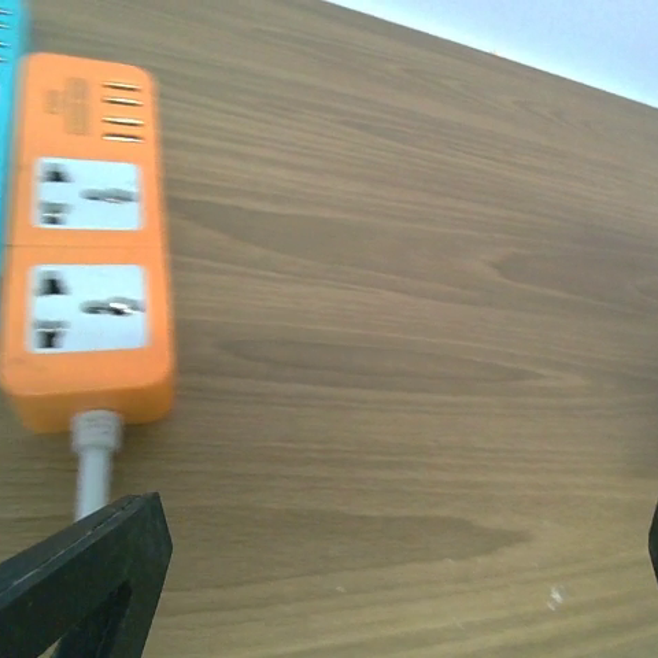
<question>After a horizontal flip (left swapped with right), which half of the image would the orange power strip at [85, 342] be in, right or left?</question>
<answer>Right</answer>
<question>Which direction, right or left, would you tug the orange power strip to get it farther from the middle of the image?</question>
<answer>Left</answer>
